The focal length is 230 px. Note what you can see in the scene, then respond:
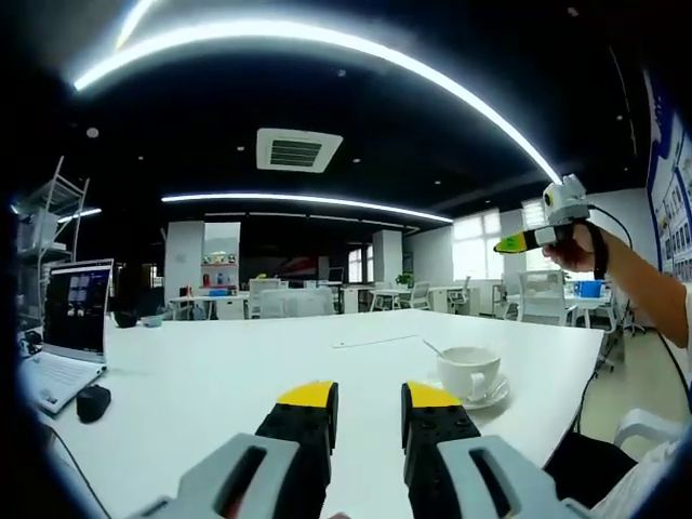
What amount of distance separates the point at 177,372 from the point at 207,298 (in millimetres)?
3017

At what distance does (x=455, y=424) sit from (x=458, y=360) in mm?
316

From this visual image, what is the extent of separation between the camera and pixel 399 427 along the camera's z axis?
0.818 feet

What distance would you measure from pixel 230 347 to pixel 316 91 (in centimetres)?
216.2

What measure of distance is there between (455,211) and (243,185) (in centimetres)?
471.1

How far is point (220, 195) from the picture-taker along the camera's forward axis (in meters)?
3.284

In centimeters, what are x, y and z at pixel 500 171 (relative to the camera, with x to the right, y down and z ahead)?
(223.5, -178.4, 292.4)

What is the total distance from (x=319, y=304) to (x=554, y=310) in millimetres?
1889

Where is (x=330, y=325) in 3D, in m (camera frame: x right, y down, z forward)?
(-0.140, 0.194, 0.956)

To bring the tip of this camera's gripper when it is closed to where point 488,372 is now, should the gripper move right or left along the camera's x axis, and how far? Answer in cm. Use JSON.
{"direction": "right", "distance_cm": 17.6}

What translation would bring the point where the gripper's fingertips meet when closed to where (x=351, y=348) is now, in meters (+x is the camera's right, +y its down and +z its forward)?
(-0.029, 0.140, 0.497)

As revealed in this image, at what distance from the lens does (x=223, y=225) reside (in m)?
3.664

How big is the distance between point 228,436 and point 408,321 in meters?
0.895

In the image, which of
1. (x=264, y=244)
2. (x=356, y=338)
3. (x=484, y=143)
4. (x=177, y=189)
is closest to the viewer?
(x=356, y=338)

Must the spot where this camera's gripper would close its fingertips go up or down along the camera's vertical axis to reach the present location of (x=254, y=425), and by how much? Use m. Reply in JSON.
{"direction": "down", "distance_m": 0.143}

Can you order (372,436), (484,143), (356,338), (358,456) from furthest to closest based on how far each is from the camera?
(484,143)
(356,338)
(372,436)
(358,456)

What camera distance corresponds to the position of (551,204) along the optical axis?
261mm

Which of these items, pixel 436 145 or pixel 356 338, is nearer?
pixel 356 338

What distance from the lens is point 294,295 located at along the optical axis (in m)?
1.307

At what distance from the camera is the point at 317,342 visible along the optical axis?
694 mm

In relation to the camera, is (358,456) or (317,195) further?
(317,195)

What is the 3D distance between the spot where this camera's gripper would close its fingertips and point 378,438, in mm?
176

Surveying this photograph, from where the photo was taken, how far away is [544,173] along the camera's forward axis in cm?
263.7

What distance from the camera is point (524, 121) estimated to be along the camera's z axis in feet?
5.428

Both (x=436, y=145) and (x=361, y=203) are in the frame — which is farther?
(x=361, y=203)

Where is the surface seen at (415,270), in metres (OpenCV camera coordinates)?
(1.668, -0.309, 7.118)

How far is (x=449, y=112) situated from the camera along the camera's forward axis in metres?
1.818
